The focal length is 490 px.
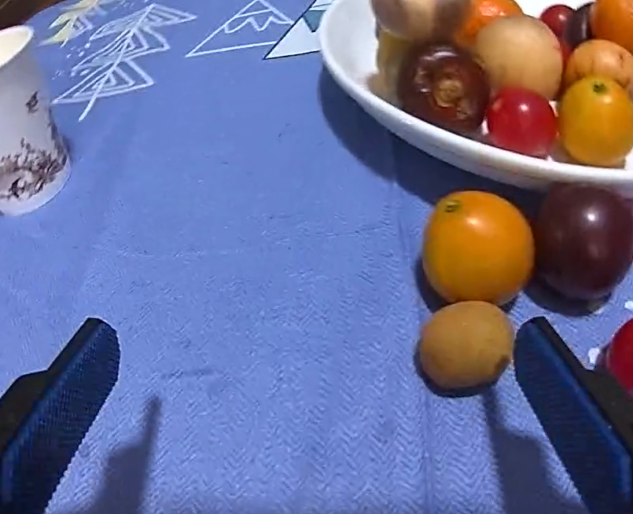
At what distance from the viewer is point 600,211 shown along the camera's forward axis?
13.5cm

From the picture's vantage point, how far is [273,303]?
17.6cm

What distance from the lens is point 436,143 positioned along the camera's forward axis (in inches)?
6.60

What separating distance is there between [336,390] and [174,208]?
0.115 metres

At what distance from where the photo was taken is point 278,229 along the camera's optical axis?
199 mm

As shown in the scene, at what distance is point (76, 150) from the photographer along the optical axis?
0.260 m

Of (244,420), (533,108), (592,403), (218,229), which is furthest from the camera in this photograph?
(218,229)

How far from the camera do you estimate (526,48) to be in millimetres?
184

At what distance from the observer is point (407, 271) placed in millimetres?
177

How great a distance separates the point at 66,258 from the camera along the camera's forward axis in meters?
0.203

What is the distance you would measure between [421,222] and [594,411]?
12.3 cm

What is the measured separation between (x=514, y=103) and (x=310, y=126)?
106mm

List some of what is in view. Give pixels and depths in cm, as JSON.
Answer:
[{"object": "dark plum", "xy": [586, 242], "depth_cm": 13.5}, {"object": "small brown fruit", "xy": [466, 346], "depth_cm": 12.9}]

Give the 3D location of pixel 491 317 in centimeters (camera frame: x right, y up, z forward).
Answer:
(5.0, -1.8, 13.2)

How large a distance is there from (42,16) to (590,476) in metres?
0.619

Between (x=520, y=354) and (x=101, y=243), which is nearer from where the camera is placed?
(x=520, y=354)

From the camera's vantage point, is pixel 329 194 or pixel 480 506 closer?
pixel 480 506

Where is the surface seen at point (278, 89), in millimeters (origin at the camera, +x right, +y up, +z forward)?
(-22, 97, 269)
